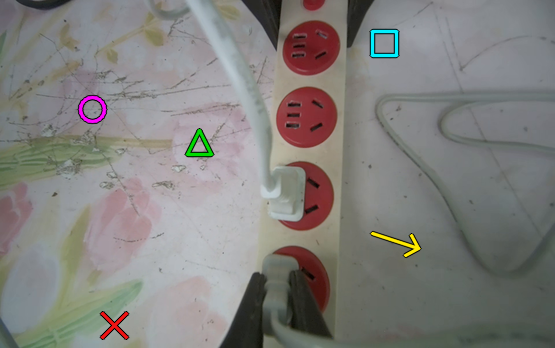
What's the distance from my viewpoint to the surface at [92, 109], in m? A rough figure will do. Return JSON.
{"answer_m": 0.19}
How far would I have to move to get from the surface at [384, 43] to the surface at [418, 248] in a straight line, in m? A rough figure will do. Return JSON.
{"answer_m": 0.14}
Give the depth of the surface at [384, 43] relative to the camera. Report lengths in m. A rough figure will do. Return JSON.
{"answer_m": 0.15}
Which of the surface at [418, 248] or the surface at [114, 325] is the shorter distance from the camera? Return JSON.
{"answer": "surface at [418, 248]"}
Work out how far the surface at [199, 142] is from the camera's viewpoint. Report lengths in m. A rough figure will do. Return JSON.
{"answer_m": 0.17}
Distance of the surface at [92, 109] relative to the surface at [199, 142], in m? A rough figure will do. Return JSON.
{"answer_m": 0.12}
